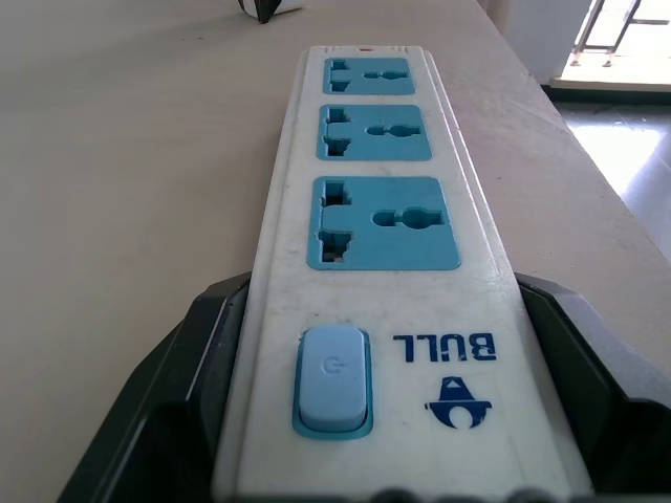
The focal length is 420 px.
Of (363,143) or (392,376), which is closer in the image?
(392,376)

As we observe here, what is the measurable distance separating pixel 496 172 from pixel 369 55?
75 millimetres

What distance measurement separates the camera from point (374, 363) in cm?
7.4

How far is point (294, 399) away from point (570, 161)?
0.600 feet

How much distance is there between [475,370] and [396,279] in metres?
0.024

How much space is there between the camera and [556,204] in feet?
0.552

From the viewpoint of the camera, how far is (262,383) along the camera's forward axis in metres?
0.071

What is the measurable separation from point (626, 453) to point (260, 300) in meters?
0.067

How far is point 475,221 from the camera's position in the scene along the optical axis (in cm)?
10.1

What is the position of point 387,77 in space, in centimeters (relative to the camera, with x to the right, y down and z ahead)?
(2.1, -7.0, 16.3)

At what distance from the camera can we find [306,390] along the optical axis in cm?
6.7

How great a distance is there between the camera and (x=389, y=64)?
166 millimetres

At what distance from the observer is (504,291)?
84 millimetres

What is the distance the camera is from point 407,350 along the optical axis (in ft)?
0.247

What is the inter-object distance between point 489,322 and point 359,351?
1.05 inches

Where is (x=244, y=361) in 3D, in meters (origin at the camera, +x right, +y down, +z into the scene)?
(-0.017, 0.020, 0.075)

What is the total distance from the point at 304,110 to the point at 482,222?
0.074 metres

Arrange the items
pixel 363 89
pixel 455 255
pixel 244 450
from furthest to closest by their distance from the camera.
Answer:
pixel 363 89
pixel 455 255
pixel 244 450

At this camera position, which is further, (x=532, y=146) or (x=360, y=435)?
(x=532, y=146)

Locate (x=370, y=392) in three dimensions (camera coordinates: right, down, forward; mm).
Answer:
(6, 24, 70)

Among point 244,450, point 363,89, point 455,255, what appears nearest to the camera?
point 244,450

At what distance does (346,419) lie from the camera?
0.212 ft
